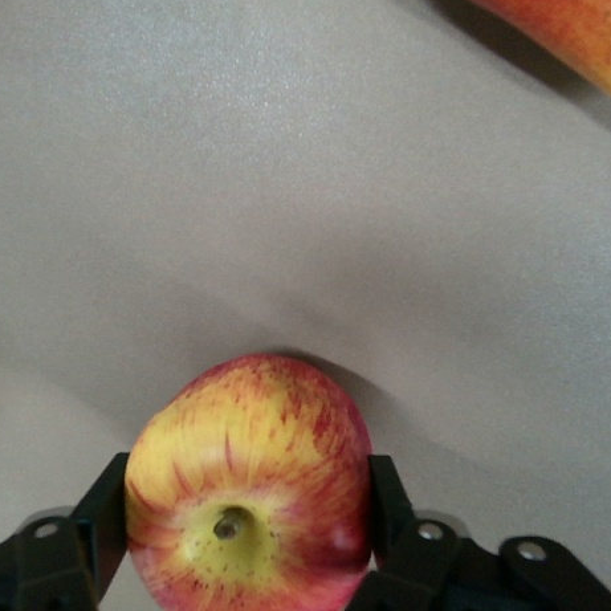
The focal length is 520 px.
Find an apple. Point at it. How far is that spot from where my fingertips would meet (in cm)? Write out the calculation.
Where the fingertips would meet: at (253, 492), depth ≈ 16.4 cm
Apple: at (247, 475), depth ≈ 12.3 cm
Ahead = object depth - fingertip depth = 12.3 - 16.4 = -4.1 cm
Right of the fingertips ≈ 0.1 cm
Down from the fingertips ≈ -2.0 cm
Straight-line distance = √(ahead² + right² + down²) = √((-4.1)² + 0.1² + (-2.0)²) = 4.6 cm
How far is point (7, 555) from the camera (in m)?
0.109
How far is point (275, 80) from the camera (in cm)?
15.8
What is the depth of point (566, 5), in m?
0.109
